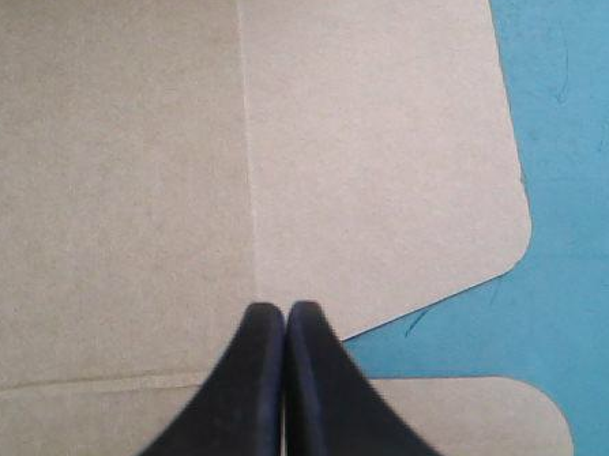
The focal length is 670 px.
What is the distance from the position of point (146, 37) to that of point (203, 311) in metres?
0.111

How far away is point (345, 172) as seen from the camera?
0.248m

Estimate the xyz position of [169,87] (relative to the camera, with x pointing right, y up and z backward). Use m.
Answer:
(-0.052, 0.054, -0.254)

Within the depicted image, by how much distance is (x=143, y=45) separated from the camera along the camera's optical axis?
0.259 metres

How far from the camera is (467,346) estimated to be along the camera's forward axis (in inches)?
9.13

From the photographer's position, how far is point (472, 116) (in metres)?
0.252

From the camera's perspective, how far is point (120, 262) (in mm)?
238

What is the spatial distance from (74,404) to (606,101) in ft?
0.710

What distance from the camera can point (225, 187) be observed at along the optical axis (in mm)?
245

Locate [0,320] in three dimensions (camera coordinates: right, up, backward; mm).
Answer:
(-105, -32, -233)

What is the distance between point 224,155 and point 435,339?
0.099 m

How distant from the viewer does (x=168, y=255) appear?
0.239 m

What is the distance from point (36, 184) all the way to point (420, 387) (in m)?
0.153

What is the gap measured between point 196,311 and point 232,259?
0.022 metres

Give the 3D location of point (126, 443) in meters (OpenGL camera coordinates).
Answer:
(-0.058, -0.070, -0.224)

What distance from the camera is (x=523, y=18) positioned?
26.1 centimetres

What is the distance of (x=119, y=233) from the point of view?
0.240 metres

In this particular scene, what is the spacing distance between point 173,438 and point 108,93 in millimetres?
200
